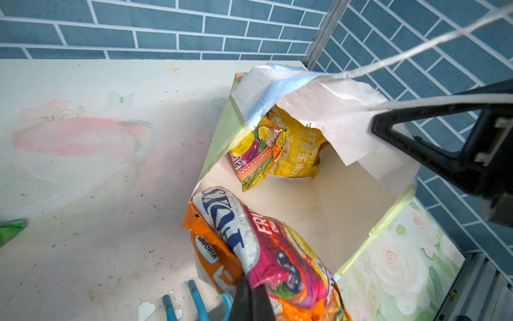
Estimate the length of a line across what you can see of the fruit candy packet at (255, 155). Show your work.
Physical size ≈ 10.9 cm
Edges: (237, 175), (283, 128)
Size in pixels = √((283 - 237)² + (175 - 128)²) = 66 px
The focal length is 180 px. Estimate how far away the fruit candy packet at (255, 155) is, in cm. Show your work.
Distance = focal length × physical size / size in pixels = 180 × 10.9 / 66 = 29.7 cm
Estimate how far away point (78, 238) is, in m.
0.227
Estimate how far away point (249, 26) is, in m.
0.482
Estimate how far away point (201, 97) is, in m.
0.407
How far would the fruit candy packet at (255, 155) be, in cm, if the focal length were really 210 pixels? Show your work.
Distance = focal length × physical size / size in pixels = 210 × 10.9 / 66 = 34.7 cm
